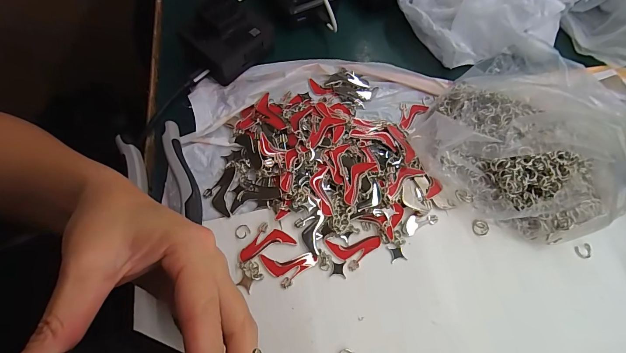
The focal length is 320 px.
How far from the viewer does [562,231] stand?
0.27 metres

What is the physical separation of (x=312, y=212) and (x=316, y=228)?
0.01 meters

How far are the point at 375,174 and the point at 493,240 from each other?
0.12 m

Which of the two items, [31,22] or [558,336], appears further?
[31,22]

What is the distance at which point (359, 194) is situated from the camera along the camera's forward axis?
0.929ft

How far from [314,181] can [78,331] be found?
193 mm

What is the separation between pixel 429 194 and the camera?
0.29 meters

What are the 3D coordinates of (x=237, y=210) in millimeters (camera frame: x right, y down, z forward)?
(-66, 30, 282)

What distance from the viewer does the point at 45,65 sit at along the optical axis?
2.618ft

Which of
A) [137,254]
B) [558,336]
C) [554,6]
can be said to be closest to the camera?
[137,254]

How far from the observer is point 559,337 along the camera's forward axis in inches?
9.64

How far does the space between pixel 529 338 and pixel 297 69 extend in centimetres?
30.8

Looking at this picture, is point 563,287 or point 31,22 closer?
point 563,287

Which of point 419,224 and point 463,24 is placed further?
point 463,24

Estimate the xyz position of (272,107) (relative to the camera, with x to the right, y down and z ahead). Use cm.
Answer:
(-4.1, -6.9, 32.4)

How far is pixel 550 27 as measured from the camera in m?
0.36

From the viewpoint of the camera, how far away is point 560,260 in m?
0.27

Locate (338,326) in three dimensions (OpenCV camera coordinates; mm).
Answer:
(19, 115, 247)

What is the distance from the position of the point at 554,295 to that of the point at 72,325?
0.32m

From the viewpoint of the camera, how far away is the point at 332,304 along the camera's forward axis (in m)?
0.25

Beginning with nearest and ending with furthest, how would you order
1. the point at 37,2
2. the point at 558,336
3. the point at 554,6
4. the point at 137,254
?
the point at 137,254 → the point at 558,336 → the point at 554,6 → the point at 37,2

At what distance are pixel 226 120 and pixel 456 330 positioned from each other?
10.48 inches

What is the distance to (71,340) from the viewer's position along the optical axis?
0.445 feet
